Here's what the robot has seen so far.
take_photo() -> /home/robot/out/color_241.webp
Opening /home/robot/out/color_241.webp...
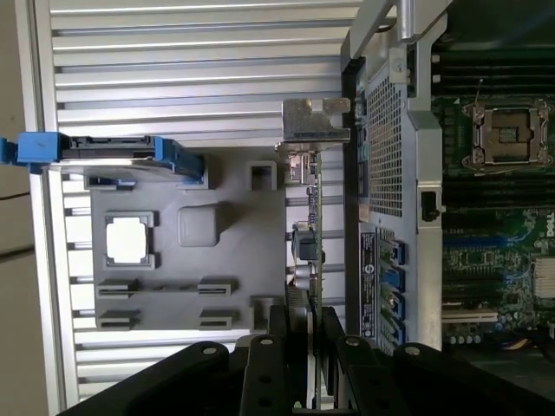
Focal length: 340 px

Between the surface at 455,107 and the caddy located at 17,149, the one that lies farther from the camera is the surface at 455,107.
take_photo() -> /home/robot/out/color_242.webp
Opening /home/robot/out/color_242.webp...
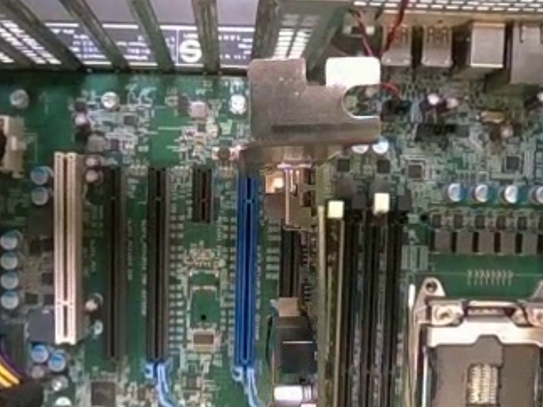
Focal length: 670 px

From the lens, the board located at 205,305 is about 12.1 in away.
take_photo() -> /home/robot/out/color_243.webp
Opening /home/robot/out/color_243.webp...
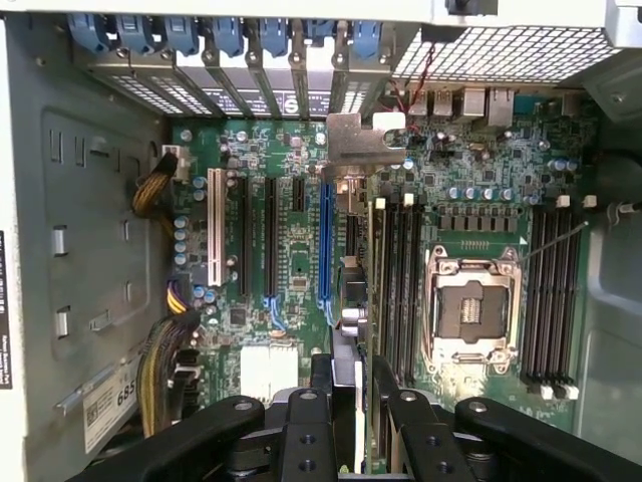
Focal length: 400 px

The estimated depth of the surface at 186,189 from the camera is 11.6 in.
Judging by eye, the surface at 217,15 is 5.7 in from the camera.
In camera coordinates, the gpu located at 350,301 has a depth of 6.5 in.
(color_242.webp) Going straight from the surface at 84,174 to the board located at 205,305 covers 3.2 in.
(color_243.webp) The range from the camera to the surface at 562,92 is 10.7 in.
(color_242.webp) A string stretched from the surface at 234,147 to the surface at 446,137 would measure 3.8 in.
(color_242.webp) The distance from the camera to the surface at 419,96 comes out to 12.3 in.
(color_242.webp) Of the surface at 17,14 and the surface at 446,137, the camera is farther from the surface at 446,137.
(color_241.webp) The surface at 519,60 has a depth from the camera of 14.3 in.
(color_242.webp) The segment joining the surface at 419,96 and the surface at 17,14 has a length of 6.9 in.
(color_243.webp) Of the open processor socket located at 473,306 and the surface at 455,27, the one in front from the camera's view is the surface at 455,27.
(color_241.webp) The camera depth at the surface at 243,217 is 15.1 in.
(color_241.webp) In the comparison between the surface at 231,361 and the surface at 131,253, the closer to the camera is the surface at 231,361.
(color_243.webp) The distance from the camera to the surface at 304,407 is 4.2 in.
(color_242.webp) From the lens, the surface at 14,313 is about 11.7 in away.
